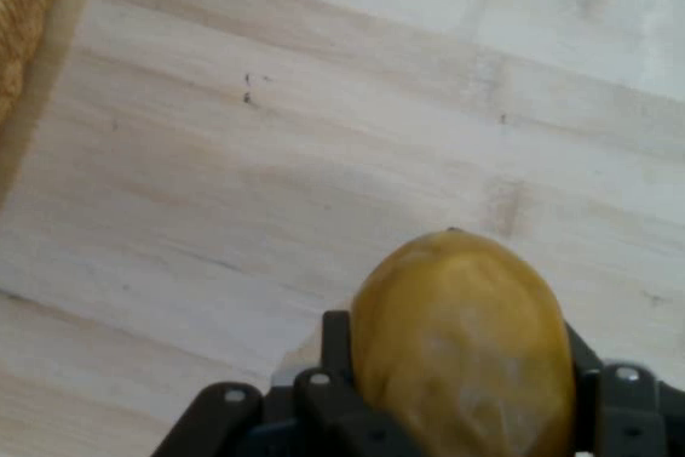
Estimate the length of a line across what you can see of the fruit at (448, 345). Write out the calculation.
Physical size ≈ 4.4 cm
Endpoints: (351, 345), (569, 345)
Size in the image = 569 − 351 = 218 px
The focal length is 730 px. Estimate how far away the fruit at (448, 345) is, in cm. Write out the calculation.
Depth = focal length × physical size ÷ size in the image = 730 × 4.4 ÷ 218 = 14.7 cm
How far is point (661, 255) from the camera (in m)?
0.252
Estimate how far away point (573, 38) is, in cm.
27.9
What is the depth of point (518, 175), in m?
0.261
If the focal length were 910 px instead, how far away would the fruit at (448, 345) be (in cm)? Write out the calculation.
Depth = focal length × physical size ÷ size in the image = 910 × 4.4 ÷ 218 = 18.4 cm
